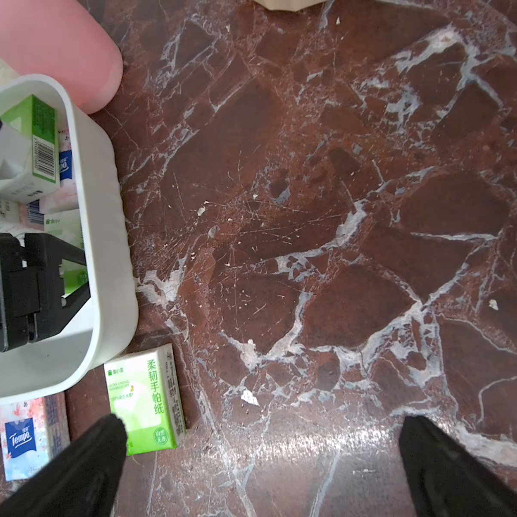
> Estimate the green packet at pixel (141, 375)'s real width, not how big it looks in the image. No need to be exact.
6 centimetres.
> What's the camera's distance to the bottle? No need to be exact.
24 centimetres.
